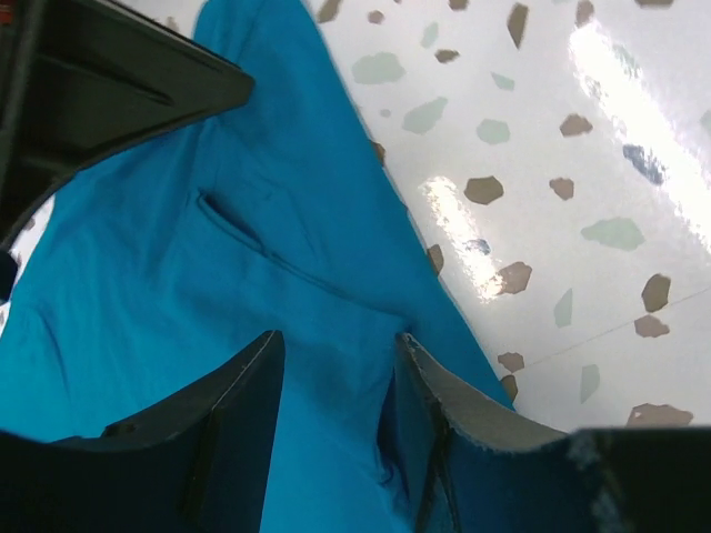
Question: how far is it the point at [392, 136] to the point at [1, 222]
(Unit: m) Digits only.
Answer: 0.164

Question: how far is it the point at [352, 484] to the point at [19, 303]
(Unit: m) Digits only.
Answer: 0.314

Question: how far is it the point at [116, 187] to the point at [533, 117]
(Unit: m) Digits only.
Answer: 0.264

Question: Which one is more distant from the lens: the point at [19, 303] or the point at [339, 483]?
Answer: point at [19, 303]

